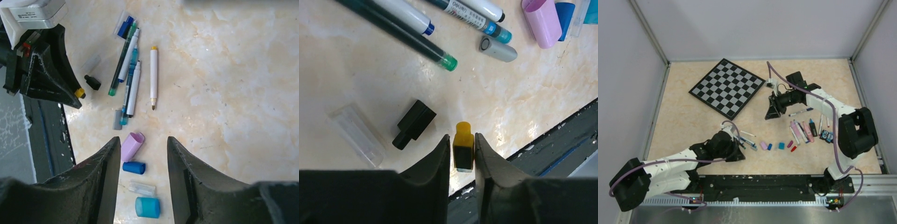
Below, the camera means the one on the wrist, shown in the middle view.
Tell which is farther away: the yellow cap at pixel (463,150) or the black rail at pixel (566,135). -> the black rail
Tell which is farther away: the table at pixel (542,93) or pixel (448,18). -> the table at pixel (542,93)
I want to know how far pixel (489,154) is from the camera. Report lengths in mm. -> 101 millimeters
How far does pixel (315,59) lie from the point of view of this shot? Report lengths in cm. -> 10.3 centimeters
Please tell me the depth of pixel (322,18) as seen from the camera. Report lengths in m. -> 0.099 meters
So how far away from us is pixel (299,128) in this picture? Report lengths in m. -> 0.110 meters
